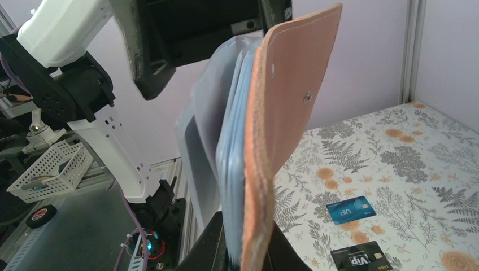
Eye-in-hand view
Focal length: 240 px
Operator: If you measured straight from the black card located at [361, 257] to the blue card located at [349, 210] with a ruler, what would you get?
1: 3 cm 2: 5 cm 3: 10 cm 4: 7 cm
Robot: 3
Operator: Could a parallel gripper set to 2.8 cm close around the blue card located at [349, 210]?
1: Yes 2: No
Robot: 2
Operator: I need the length of the blue card located at [349, 210].
1: 15 cm 2: 26 cm 3: 8 cm 4: 45 cm
Robot: 3
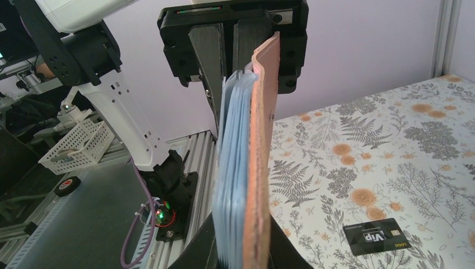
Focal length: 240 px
Operator: Could a parallel gripper set to 12 cm close around the black card located at [376, 236]?
1: No 2: Yes
Robot: 2
Operator: I need the length of the black card located at [376, 236].
1: 17 cm 2: 8 cm
Robot: 2
